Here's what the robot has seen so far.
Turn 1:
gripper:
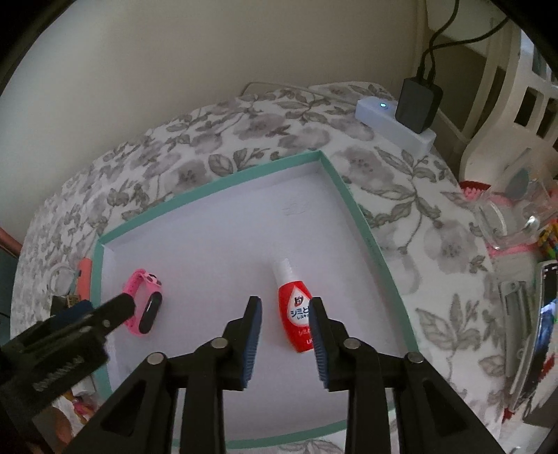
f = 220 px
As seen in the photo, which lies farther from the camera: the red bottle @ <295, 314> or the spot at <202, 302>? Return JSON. {"value": "spot at <202, 302>"}
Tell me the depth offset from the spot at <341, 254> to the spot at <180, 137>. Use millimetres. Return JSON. {"value_mm": 120}
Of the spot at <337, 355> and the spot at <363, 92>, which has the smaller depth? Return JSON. {"value": "spot at <337, 355>"}
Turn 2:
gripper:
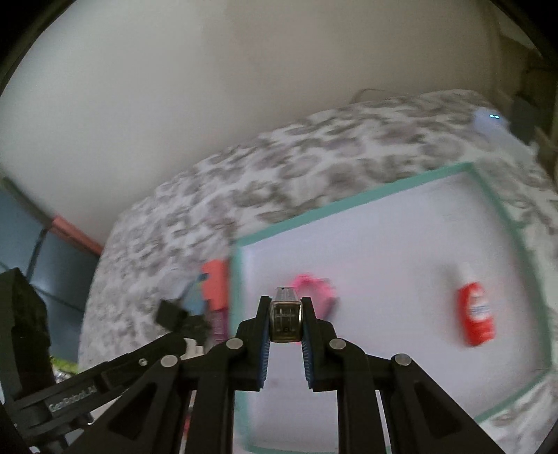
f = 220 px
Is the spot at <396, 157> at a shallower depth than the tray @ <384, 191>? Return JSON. {"value": false}
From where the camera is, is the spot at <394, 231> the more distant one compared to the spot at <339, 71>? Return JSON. {"value": false}
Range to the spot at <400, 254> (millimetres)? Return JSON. {"value_mm": 182}
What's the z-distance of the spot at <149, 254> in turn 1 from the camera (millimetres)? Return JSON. {"value_mm": 207}
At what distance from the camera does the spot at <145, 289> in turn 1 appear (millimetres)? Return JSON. {"value_mm": 190}
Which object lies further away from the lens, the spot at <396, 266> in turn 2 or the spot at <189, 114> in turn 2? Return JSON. {"value": "spot at <189, 114> in turn 2"}
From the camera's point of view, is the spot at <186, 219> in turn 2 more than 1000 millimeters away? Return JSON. {"value": false}
